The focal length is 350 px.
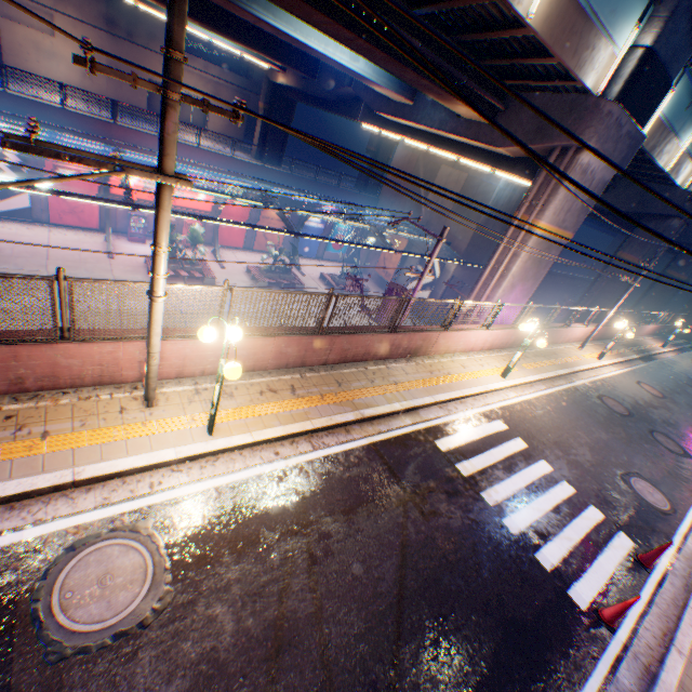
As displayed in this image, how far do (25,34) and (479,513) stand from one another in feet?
163

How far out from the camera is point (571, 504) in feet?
28.3

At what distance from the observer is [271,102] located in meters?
33.4

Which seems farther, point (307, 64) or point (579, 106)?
point (307, 64)

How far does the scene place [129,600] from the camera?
431cm

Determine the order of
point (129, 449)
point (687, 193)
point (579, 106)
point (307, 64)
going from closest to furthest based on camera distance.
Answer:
point (129, 449) < point (579, 106) < point (687, 193) < point (307, 64)

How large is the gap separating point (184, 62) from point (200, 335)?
11.4ft

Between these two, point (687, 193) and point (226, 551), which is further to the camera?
point (687, 193)

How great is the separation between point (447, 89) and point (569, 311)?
86.1 feet

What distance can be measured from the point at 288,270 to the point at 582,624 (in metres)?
24.7

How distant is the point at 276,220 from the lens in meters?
30.7

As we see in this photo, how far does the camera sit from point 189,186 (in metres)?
4.60

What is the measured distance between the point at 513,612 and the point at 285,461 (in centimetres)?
468

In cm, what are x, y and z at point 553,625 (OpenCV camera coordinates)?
(352, 476, 589)

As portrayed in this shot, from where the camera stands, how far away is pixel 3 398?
5672 millimetres

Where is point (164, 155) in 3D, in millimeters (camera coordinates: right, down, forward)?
(-2274, -2396, 4344)

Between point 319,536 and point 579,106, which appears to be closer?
point 319,536

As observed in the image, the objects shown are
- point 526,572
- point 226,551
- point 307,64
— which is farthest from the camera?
point 307,64

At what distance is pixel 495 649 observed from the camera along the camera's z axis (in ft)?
17.3

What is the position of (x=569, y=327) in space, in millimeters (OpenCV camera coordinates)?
(11616, -984, 18000)

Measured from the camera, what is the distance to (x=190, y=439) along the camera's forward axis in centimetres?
625

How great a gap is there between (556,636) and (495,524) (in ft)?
6.19

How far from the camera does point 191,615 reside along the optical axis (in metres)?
4.39
